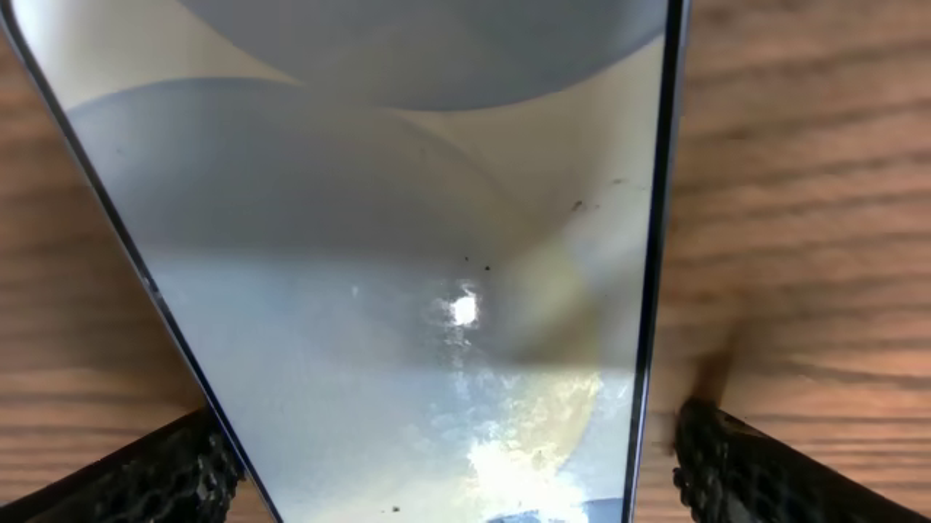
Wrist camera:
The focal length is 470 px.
finger-to-phone @ (x=376, y=166) gap - 5.8cm
